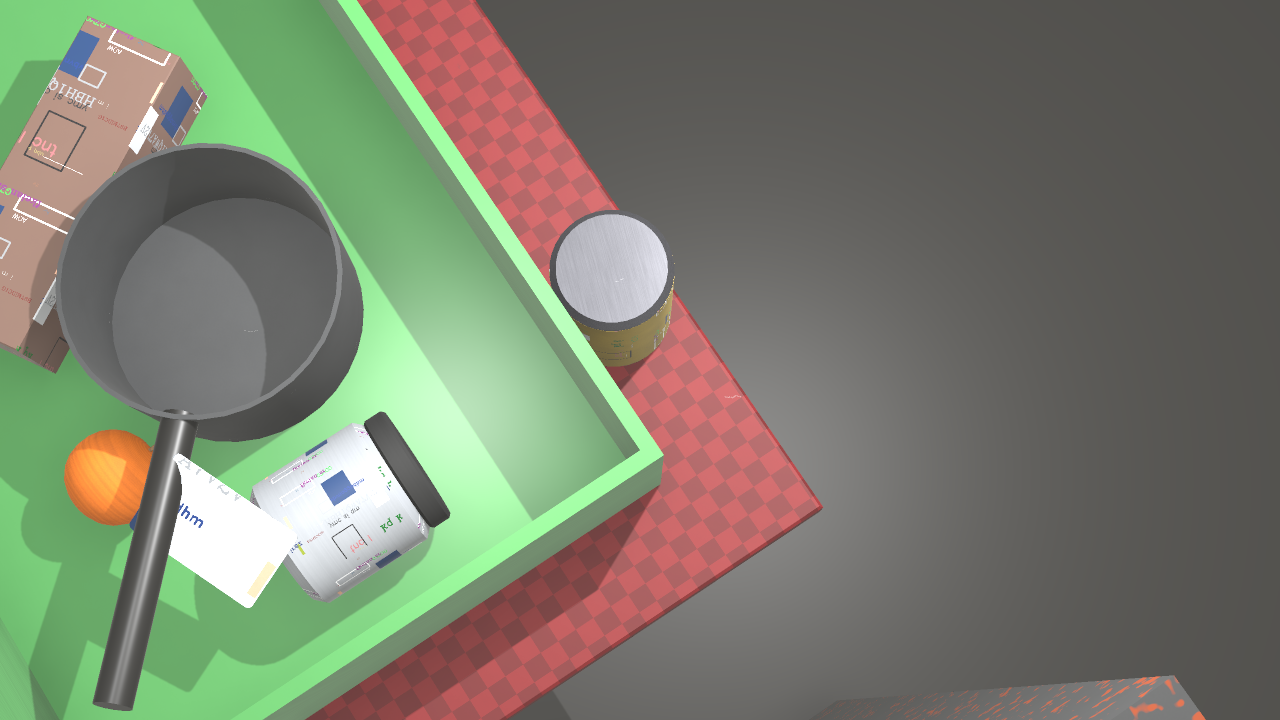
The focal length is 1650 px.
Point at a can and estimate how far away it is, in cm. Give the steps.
Location: (615, 283)
Endpoints: (570, 316), (669, 249)
Span in the image = sqrt((669 - 570)**2 + (316 - 249)**2) = 120 px
True span ~ 7.1 cm
Distance = focal length * true span / span in the image = 1650 * 7.1 / 120 = 97.6 cm
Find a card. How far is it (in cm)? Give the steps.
Location: (225, 536)
Endpoints: (187, 567), (238, 494)
Span in the image = sqrt((238 - 187)**2 + (567 - 494)**2) = 89 px
True span ~ 5.4 cm
Distance = focal length * true span / span in the image = 1650 * 5.4 / 89 = 100.1 cm
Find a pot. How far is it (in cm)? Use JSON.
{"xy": [201, 331], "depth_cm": 106.6}
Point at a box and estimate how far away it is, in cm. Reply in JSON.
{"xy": [71, 158], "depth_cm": 102.1}
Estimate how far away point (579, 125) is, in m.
1.825
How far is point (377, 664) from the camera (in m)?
0.997
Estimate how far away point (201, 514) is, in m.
0.957
